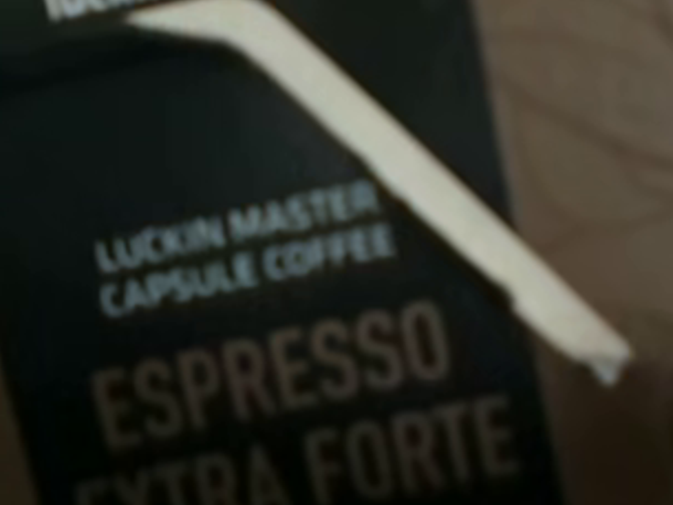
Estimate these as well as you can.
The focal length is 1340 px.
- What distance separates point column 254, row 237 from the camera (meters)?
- Around 0.085m
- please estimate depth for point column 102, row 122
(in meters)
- Around 0.083m
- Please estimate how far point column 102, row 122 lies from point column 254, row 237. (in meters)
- Around 0.012m
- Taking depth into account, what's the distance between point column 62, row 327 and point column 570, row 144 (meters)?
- Around 0.034m
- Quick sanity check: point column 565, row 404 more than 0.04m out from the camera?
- Yes
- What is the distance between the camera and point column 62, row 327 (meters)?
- Around 0.086m
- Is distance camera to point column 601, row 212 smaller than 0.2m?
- Yes
